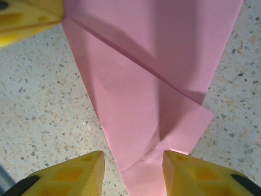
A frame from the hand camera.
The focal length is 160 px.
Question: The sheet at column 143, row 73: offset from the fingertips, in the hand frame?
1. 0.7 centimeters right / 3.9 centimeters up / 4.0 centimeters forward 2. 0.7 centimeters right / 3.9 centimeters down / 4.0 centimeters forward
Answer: 1

